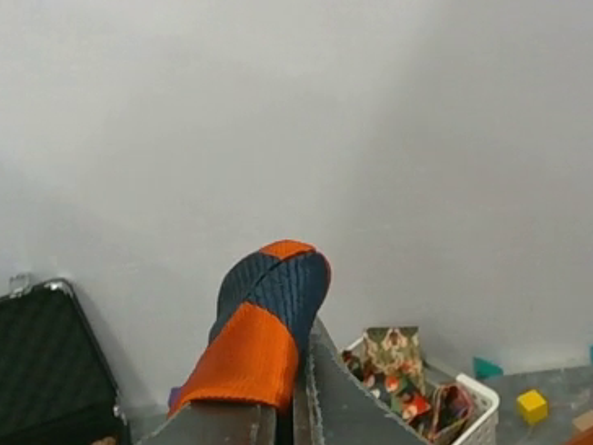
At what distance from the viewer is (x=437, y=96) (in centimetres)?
74.0

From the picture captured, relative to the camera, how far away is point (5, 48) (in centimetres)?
76.0

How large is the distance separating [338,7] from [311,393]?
2.127 feet

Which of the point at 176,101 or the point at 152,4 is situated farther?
the point at 176,101

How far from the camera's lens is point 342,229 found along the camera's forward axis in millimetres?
845

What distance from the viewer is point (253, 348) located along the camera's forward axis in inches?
4.07

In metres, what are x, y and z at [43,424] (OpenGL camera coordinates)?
(-0.357, -0.285, -0.979)

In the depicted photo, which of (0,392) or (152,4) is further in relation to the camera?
(0,392)

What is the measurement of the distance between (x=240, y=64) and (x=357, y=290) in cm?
32.4

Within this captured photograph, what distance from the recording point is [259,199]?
0.834 meters

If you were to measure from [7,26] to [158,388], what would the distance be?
539mm

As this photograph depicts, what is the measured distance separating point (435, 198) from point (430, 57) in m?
0.167

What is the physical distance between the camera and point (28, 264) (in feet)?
3.039

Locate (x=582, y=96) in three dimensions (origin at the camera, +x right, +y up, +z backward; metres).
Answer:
(0.292, 0.128, -0.723)

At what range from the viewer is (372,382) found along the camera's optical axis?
83.0 centimetres

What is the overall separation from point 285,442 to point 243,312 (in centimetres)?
2.7

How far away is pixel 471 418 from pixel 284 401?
74.0 cm

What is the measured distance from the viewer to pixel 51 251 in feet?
2.989

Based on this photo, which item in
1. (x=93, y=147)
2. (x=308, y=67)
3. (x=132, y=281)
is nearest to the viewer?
(x=308, y=67)

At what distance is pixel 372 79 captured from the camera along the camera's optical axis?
2.419 feet

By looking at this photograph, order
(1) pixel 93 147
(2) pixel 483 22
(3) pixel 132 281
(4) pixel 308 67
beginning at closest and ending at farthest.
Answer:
(2) pixel 483 22 → (4) pixel 308 67 → (1) pixel 93 147 → (3) pixel 132 281

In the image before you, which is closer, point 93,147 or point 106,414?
point 93,147

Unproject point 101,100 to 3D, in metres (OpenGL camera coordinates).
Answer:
(-0.215, 0.135, -0.783)
